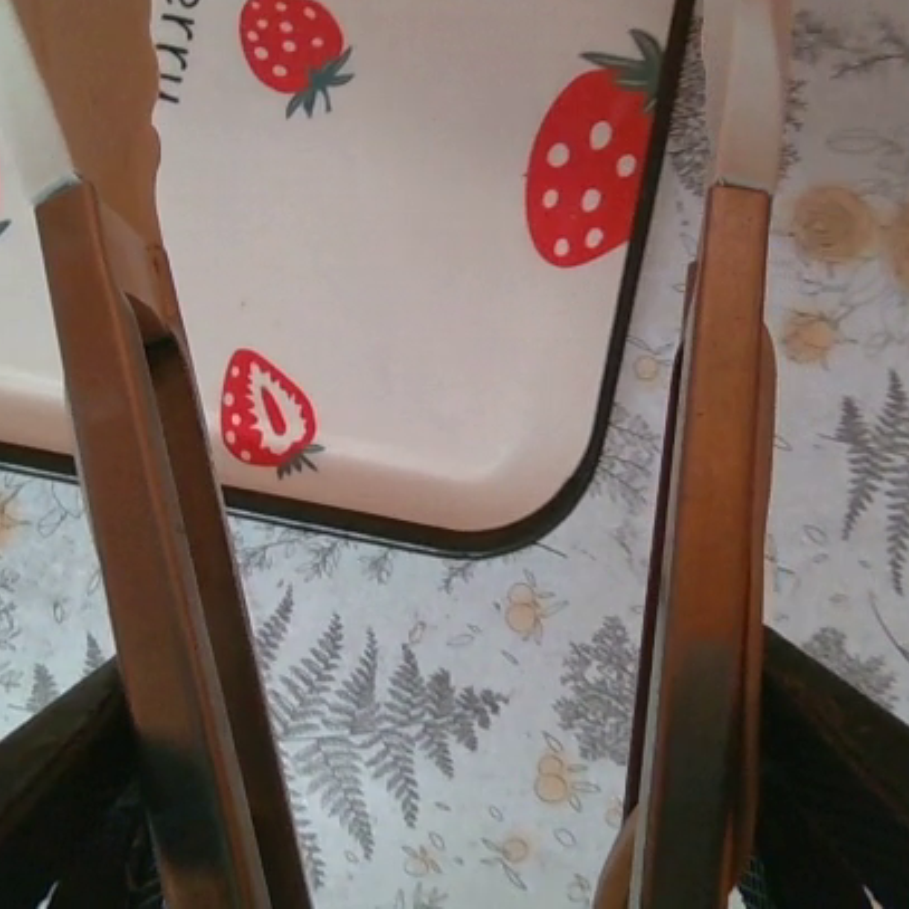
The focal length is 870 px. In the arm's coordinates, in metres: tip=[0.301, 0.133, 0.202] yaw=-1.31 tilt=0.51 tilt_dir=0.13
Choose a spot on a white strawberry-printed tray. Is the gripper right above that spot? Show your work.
White strawberry-printed tray: pixel (412, 32)
Where the gripper would land: (403, 500)
Gap right in the picture ≈ 0.005 m
Gap up in the picture ≈ 0.154 m
Picture right, in the arm's axes = (cos(yaw), sin(yaw)) = (cos(-1.31), sin(-1.31)) = (0.258, -0.966)
Picture up, in the arm's axes = (-sin(yaw), cos(yaw)) = (0.966, 0.258)
Move = gap right × picture right + gap up × picture up = 0.005 × (0.258, -0.966) + 0.154 × (0.966, 0.258) = (0.150, 0.035) m
New position = tip + move = (0.301, 0.133) + (0.150, 0.035) = (0.451, 0.168) m
Distance to move = √(0.150² + 0.035²) = 0.154 m
Lined up (within 0.02 m)? 0.154 ≥ 0.02, so no
